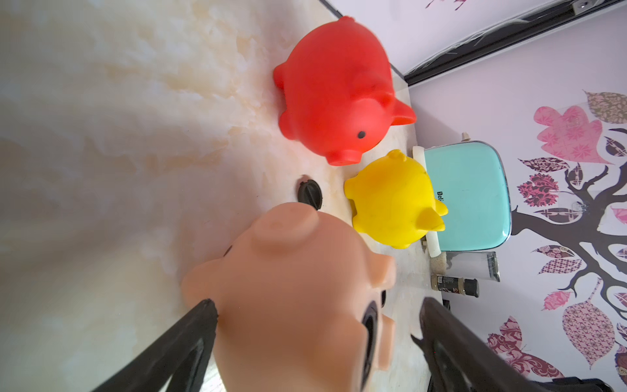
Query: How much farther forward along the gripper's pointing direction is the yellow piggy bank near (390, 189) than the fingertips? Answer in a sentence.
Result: I'd say 6.8in.
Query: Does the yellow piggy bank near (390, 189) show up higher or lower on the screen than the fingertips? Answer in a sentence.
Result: In the 2D image, the yellow piggy bank near (390, 189) appears higher than the fingertips.
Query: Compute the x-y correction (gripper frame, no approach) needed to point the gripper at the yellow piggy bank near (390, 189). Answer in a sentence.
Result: The in-plane displacement from the gripper axis to the yellow piggy bank near (390, 189) amounts to 3.6in to the right and 1.3in down.
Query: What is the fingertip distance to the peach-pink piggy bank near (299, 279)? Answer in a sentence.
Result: The fingertips are 0.6in from the peach-pink piggy bank near (299, 279).
